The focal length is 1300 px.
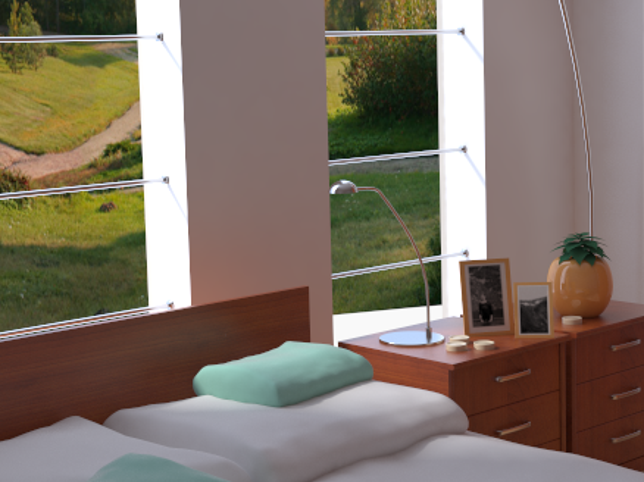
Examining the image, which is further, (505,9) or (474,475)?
(505,9)

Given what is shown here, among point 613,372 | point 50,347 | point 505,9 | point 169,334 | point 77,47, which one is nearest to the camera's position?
point 50,347

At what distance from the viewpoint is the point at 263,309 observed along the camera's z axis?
3240 mm

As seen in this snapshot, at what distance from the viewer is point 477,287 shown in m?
3.34

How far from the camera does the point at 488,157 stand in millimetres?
4189

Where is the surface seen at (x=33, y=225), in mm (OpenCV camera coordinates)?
(-1203, -63, 5350)

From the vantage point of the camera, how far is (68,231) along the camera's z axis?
5442 millimetres

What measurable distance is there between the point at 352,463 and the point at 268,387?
260 millimetres

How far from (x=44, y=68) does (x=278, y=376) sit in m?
2.87

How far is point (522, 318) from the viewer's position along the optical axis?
10.9ft

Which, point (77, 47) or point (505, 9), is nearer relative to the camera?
point (505, 9)

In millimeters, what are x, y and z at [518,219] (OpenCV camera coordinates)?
(633, -71, 4316)

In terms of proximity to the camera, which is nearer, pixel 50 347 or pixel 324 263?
pixel 50 347

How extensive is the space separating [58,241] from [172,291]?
6.88ft

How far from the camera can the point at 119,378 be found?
2.95 metres

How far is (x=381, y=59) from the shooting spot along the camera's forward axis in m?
6.03

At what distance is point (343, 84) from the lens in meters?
5.97

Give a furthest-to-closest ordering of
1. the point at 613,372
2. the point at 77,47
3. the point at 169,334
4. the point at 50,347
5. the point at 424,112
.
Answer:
1. the point at 424,112
2. the point at 77,47
3. the point at 613,372
4. the point at 169,334
5. the point at 50,347

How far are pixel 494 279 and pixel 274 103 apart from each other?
76 centimetres

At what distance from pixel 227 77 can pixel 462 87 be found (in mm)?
1051

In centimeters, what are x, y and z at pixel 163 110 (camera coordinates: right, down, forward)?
(-41, -34, 339)

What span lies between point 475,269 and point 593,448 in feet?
1.89

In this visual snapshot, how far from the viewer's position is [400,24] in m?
6.04
